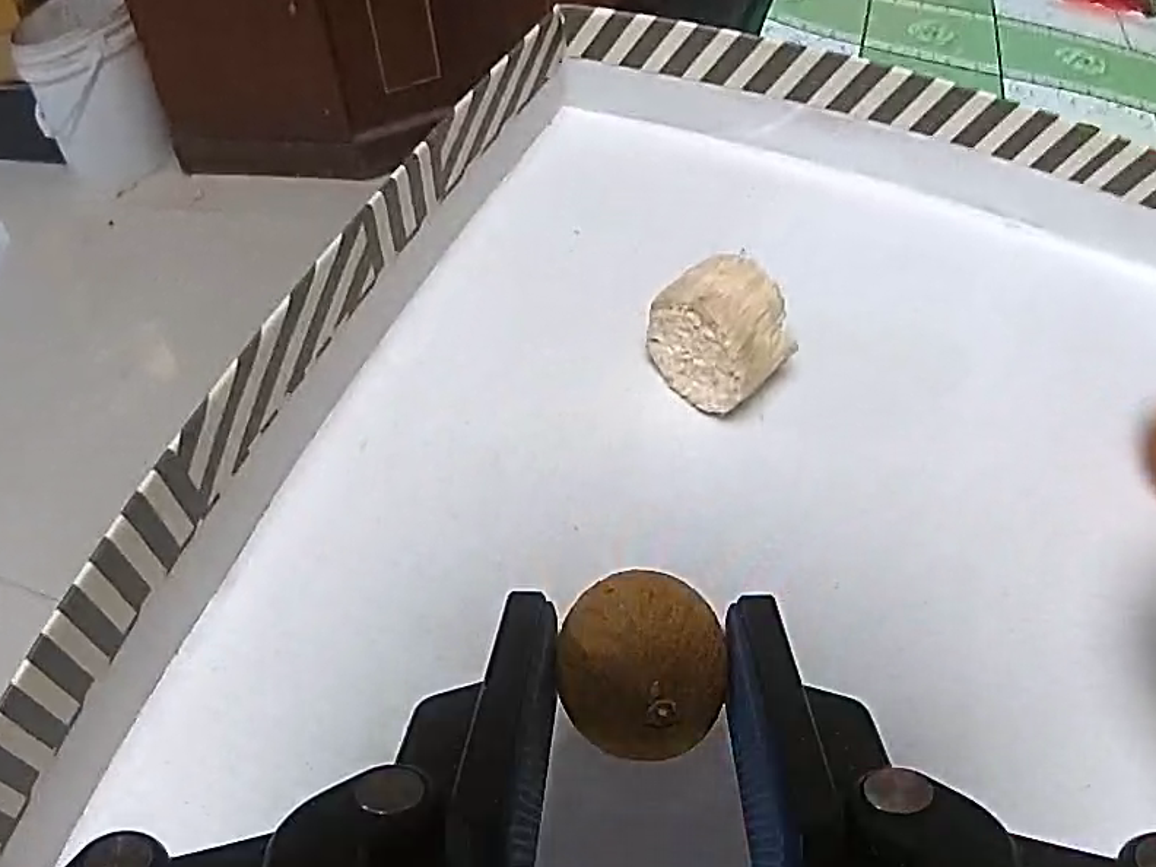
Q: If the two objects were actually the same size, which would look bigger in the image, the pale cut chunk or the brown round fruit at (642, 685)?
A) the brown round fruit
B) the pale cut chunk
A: A
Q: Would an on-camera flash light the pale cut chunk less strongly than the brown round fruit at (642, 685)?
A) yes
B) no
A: A
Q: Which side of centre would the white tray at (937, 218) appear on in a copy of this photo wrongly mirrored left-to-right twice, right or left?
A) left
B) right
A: B
